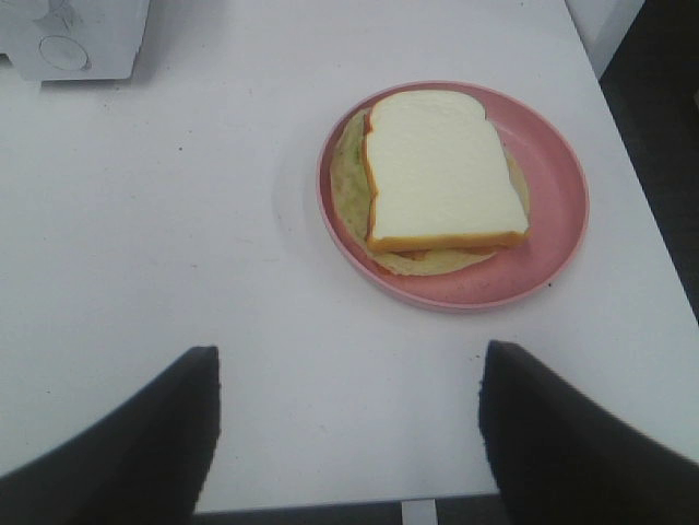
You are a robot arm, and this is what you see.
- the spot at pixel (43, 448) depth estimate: 34.4 cm.
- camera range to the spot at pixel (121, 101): 49.0 cm.
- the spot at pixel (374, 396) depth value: 36.7 cm.
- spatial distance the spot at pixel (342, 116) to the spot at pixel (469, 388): 23.2 cm.
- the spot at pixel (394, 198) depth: 38.3 cm.
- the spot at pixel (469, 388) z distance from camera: 37.2 cm.
